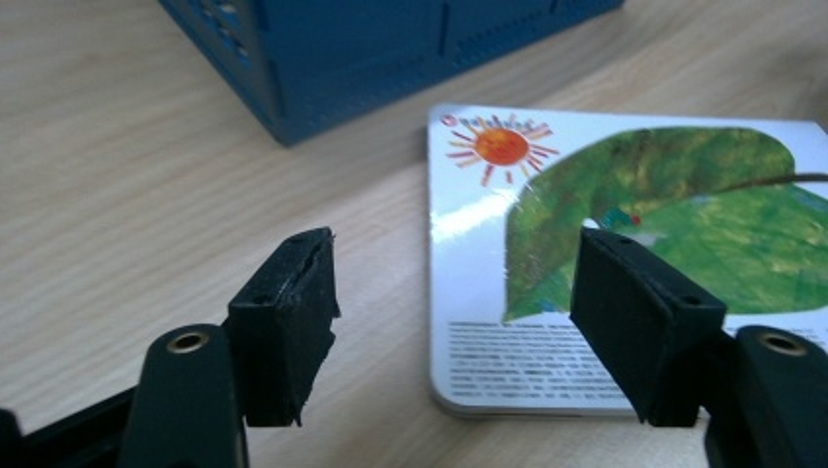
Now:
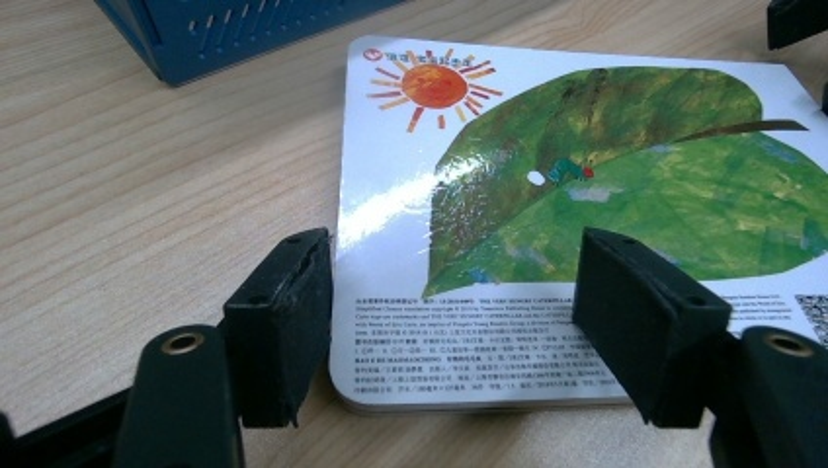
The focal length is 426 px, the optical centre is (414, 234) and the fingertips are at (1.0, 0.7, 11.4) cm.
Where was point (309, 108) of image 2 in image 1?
[396, 164]
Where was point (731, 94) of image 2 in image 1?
[764, 150]
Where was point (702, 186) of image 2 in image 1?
[739, 232]
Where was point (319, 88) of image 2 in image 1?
[403, 148]
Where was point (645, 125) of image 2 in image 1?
[685, 179]
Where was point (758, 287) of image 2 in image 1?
[793, 322]
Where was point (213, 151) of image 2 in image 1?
[322, 200]
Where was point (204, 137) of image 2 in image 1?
[314, 189]
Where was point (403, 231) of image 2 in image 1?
[482, 267]
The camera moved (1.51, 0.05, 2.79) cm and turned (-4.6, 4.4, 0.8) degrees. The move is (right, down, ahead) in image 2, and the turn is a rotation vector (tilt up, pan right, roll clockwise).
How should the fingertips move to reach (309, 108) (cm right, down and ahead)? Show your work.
In image 1: (396, 164)
Lens distortion: small
With the camera's turn undone = (396, 164) rotated by (4.6, -4.4, -0.8) degrees = (361, 128)
Parallax in x = 361 − 309 = 52 px
Pixels from centre = 361 − 414 = -53 px
Depth = (focal length × move right − pixels from centre × move ahead) ÷ parallax = (426 × 1.51 − (-53) × 2.79) ÷ 52 = (643.26 − (-147.87)) ÷ 52 = 791.13 ÷ 52 = 15.2 cm
Right of the camera = (x − centre x) × depth ÷ focal length = (309 − 414) × 15.2 ÷ 426 = -3.7 cm
Down from the camera = (y − centre y) × depth ÷ focal length = (108 − 234) × 15.2 ÷ 426 = -4.5 cm
Offset = (right, down, depth) − fingertips = (-3.7, -4.5, 15.2) − (1.0, 0.7, 11.4) = (-4.7, -5.2, 3.8) cm
Between the fingers? no
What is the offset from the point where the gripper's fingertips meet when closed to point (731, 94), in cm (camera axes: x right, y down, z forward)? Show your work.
In image 1: (764, 150)
Lens distortion: small
With the camera's turn undone = (764, 150) rotated by (4.6, -4.4, -0.8) degrees = (717, 115)
Parallax in y = 115 − 94 = 21 px
Pixels from centre = 115 − 234 = -119 px
Depth = (focal length × move down − pixels from centre × move ahead) ÷ parallax = (426 × 0.05 − (-119) × 2.79) ÷ 21 = (21.3 − (-332.01)) ÷ 21 = 353.31 ÷ 21 = 16.8 cm
Right of the camera ≈ 12.7 cm
Down from the camera ≈ -5.6 cm
Offset = (right, down, depth) − fingertips = (12.7, -5.6, 16.8) − (1.0, 0.7, 11.4) = (11.7, -6.3, 5.4) cm
Between the fingers? no
